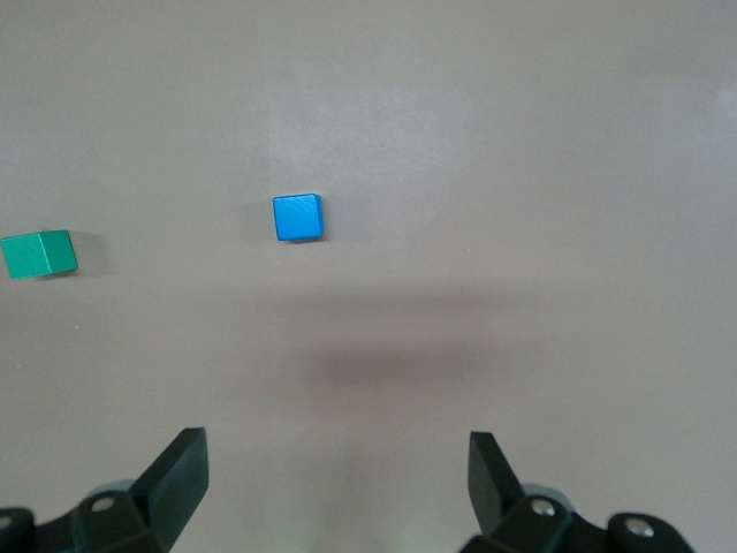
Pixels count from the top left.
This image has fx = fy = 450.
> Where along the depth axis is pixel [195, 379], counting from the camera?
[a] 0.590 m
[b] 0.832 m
[a] 0.590 m
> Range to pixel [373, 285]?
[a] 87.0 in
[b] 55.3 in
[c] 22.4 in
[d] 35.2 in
[c] 22.4 in
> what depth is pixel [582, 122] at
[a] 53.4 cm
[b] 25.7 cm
[a] 53.4 cm
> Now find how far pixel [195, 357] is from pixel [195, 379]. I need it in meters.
0.031 m
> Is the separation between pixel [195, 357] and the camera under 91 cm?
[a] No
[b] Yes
[b] Yes
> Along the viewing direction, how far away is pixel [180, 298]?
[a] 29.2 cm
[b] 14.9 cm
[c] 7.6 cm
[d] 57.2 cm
[d] 57.2 cm
